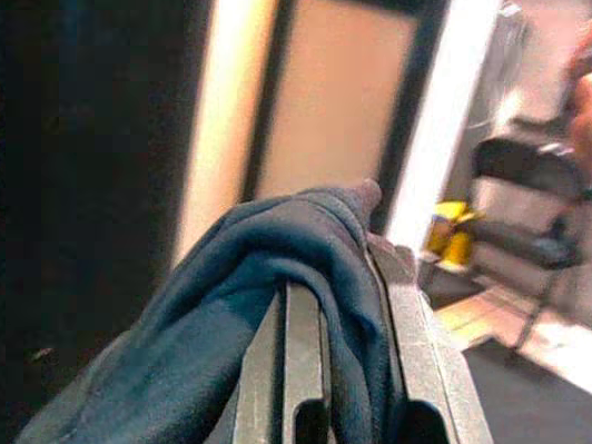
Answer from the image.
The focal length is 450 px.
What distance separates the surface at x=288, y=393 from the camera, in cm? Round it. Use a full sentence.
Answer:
Measured from the camera, the surface at x=288, y=393 is 7 centimetres away.
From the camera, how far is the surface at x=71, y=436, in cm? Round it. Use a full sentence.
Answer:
From the lens, the surface at x=71, y=436 is about 10 centimetres away.
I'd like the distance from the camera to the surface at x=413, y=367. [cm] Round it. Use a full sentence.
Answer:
The distance from the camera to the surface at x=413, y=367 is 7 centimetres.
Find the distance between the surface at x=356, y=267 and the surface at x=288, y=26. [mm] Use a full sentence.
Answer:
The segment joining the surface at x=356, y=267 and the surface at x=288, y=26 has a length of 866 millimetres.
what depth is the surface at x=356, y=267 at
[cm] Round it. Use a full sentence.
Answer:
The surface at x=356, y=267 is at a depth of 9 centimetres.
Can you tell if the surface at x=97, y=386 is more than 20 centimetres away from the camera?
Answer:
no
